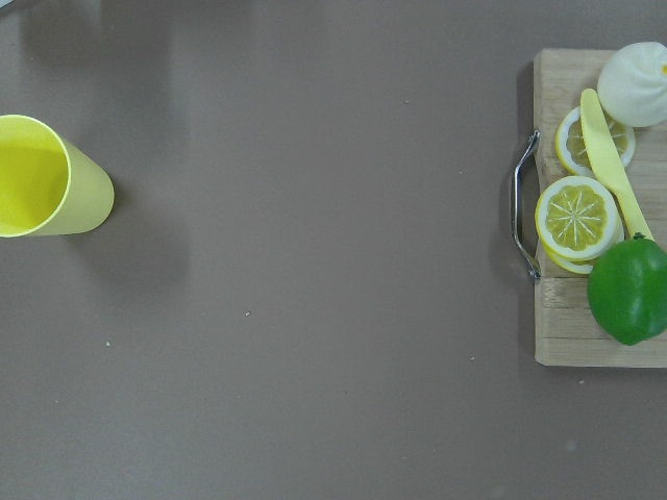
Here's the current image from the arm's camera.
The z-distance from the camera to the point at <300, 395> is 366mm.
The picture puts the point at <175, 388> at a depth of 367mm.
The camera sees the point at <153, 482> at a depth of 363mm.
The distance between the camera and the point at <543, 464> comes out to 362mm.
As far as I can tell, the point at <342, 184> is 376mm from the camera.
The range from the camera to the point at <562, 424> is 364mm.
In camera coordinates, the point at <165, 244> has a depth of 374mm.
